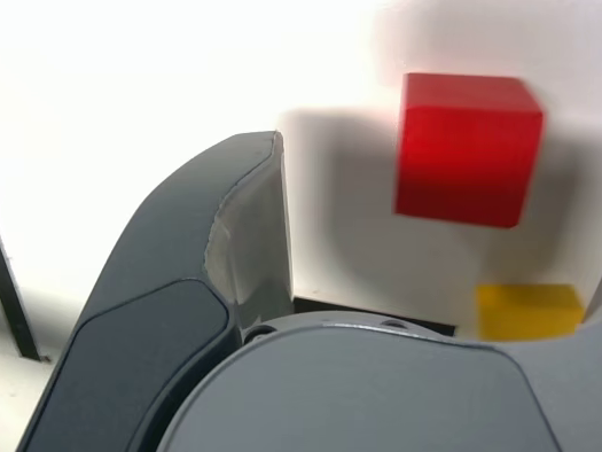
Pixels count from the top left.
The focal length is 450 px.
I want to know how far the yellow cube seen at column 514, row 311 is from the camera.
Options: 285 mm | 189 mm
189 mm

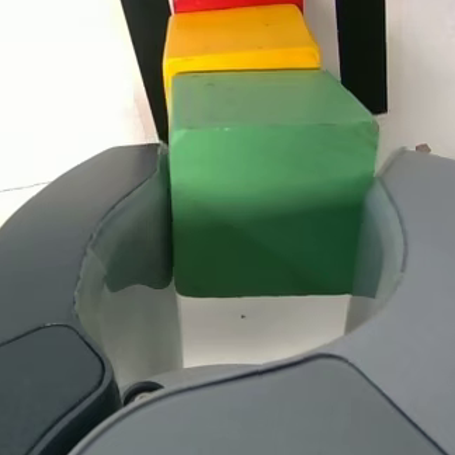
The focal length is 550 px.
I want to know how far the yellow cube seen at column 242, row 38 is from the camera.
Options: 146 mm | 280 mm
146 mm

